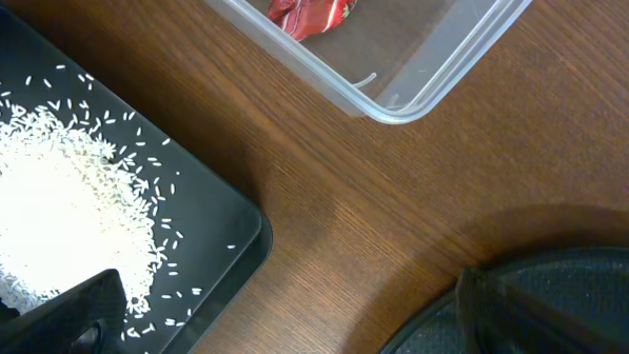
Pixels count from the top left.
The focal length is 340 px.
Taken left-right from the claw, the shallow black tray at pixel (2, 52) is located 20.2cm left.
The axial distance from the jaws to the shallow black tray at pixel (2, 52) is 17.5cm.
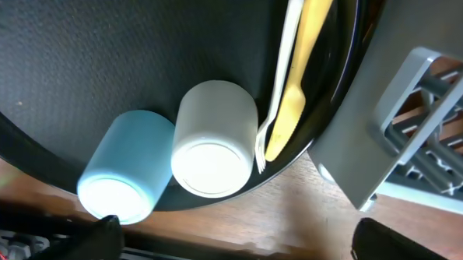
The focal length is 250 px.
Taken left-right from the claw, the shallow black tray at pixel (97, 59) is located 12.4cm left.
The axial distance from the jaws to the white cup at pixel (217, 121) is 9.5cm.
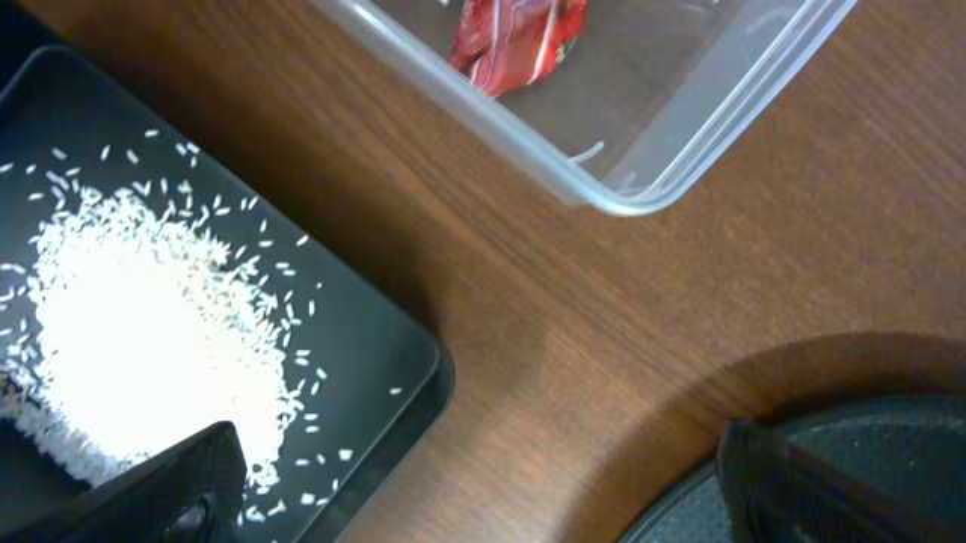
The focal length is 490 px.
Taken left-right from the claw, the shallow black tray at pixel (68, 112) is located 20.1cm left.
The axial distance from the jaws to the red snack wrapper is 17.0cm.
